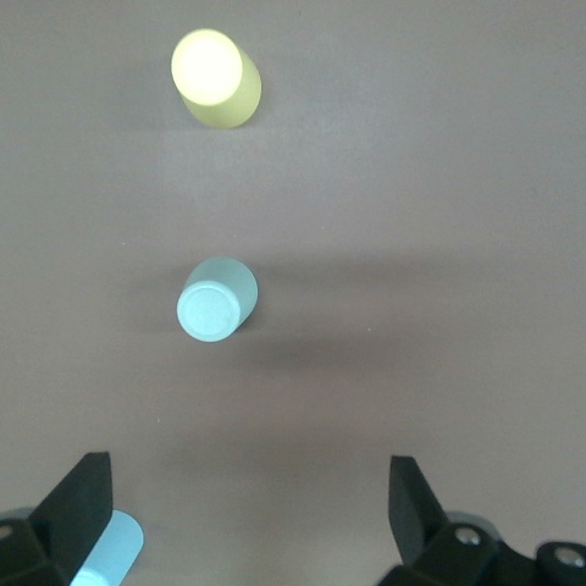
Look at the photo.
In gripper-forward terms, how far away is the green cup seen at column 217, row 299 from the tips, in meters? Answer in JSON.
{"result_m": 0.250}

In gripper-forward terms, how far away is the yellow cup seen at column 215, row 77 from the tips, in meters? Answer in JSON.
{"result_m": 0.230}

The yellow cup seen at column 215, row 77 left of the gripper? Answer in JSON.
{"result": true}

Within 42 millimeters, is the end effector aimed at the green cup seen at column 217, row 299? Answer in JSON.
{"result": false}

